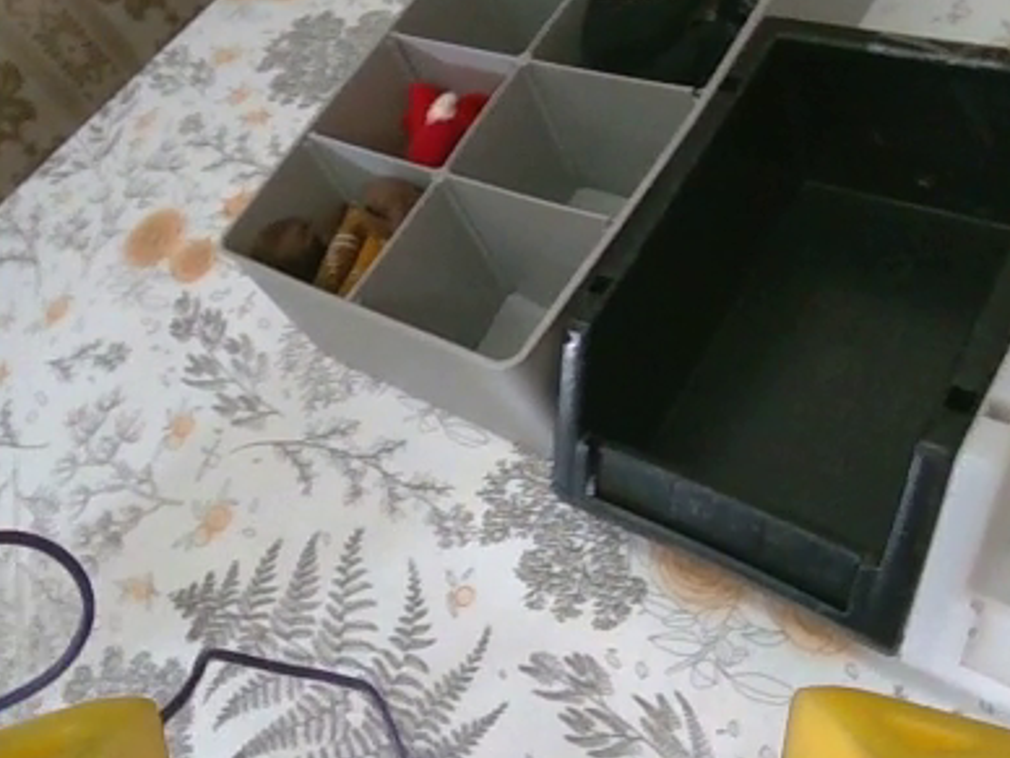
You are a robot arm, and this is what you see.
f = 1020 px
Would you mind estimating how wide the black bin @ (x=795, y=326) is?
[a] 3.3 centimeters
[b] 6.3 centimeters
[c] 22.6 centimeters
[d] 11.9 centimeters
d
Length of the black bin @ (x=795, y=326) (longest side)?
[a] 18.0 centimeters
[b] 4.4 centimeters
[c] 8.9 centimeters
a
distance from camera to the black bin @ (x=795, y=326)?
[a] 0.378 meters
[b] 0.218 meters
a
